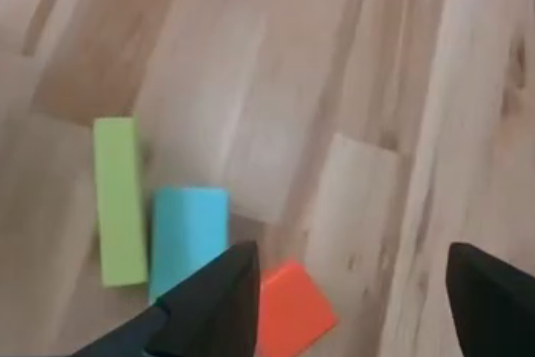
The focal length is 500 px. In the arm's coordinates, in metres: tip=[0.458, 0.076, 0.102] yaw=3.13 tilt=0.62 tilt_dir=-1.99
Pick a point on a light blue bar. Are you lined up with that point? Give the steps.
Light blue bar: at (188, 242)
Going straight down, the gripper lands at: (287, 277)
Error right in the picture ≈ -0.037 m
Error up in the picture ≈ 0.015 m
Picture right, in the arm's axes = (cos(yaw), sin(yaw)) = (cos(3.13), sin(3.13)) = (-1.000, 0.012)
Picture up, in the arm's axes = (-sin(yaw), cos(yaw)) = (-0.012, -1.000)
Move = error right · picture right + error up · picture up = -0.037 · (-1.000, 0.012) + 0.015 · (-0.012, -1.000) = (0.037, -0.015) m
New position = tip + move = (0.458, 0.076) + (0.037, -0.015) = (0.495, 0.061) m
Length of the move = √(0.037² + (-0.015)²) = 0.040 m
Lined up (within 0.02 m)? 0.040 ≥ 0.02, so no
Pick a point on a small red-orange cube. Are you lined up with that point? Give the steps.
Small red-orange cube: at (292, 314)
Going straight down, the gripper lands at: (287, 277)
Error right in the picture ≈ 0.002 m
Error up in the picture ≈ -0.013 m
Picture right, in the arm's axes = (cos(yaw), sin(yaw)) = (cos(3.13), sin(3.13)) = (-1.000, 0.012)
Picture up, in the arm's axes = (-sin(yaw), cos(yaw)) = (-0.012, -1.000)
Move = error right · picture right + error up · picture up = 0.002 · (-1.000, 0.012) + (-0.013) · (-0.012, -1.000) = (-0.002, 0.013) m
New position = tip + move = (0.458, 0.076) + (-0.002, 0.013) = (0.456, 0.089) m
Length of the move = √((-0.002)² + 0.013²) = 0.013 m
Lined up (within 0.02 m)? 0.013 < 0.02, so yes
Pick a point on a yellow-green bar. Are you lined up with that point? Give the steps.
Yellow-green bar: at (116, 220)
Going straight down, the gripper lands at: (287, 277)
Error right in the picture ≈ -0.063 m
Error up in the picture ≈ 0.020 m
Picture right, in the arm's axes = (cos(yaw), sin(yaw)) = (cos(3.13), sin(3.13)) = (-1.000, 0.012)
Picture up, in the arm's axes = (-sin(yaw), cos(yaw)) = (-0.012, -1.000)
Move = error right · picture right + error up · picture up = -0.063 · (-1.000, 0.012) + 0.020 · (-0.012, -1.000) = (0.063, -0.021) m
New position = tip + move = (0.458, 0.076) + (0.063, -0.021) = (0.521, 0.055) m
Length of the move = √(0.063² + (-0.021)²) = 0.066 m
Lined up (within 0.02 m)? 0.066 ≥ 0.02, so no
